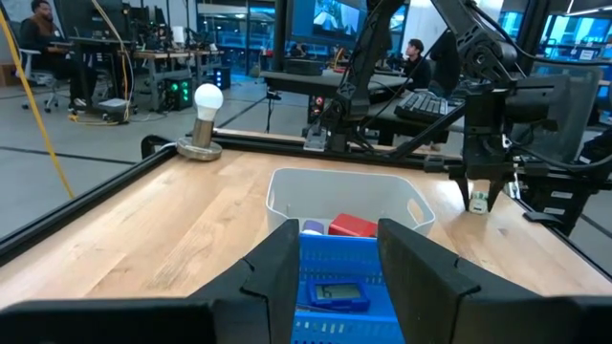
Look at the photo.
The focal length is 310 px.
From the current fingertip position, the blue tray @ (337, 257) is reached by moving 0.02 metres right, 0.15 metres down and 0.19 metres forward.
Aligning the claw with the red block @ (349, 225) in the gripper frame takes 0.04 metres right and 0.15 metres down.
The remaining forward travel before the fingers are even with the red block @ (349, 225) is 0.27 metres.
